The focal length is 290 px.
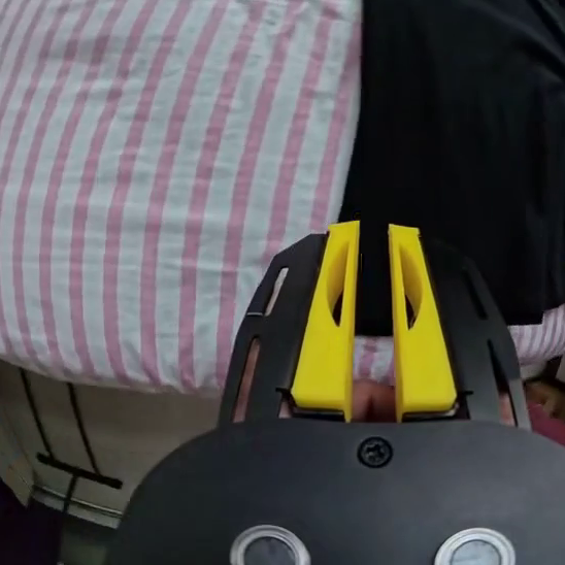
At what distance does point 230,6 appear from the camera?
19.6 centimetres

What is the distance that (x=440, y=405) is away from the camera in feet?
0.194

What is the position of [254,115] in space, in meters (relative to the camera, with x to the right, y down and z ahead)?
(-0.031, -0.142, 0.228)

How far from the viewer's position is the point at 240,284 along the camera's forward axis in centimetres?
26.3

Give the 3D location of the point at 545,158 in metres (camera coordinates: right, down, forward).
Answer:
(0.363, -0.165, 0.262)

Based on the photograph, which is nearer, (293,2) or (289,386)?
(289,386)

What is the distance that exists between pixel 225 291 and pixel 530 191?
0.391m

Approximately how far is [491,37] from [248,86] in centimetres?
32.5

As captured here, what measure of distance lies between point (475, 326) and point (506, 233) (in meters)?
0.307

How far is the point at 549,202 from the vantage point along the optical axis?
0.279m

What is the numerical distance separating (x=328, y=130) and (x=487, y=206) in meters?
0.204

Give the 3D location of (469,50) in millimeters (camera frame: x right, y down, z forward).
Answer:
(207, -273, 216)

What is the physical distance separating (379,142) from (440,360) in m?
0.233

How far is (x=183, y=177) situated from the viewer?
23.6cm

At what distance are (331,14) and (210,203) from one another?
8.64 inches

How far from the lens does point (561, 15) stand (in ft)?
0.648

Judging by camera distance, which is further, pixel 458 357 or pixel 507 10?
pixel 507 10

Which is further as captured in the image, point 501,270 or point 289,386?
point 501,270

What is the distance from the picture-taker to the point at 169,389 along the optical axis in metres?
0.283

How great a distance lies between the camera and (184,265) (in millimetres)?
252

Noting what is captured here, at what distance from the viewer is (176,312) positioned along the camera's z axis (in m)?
0.261
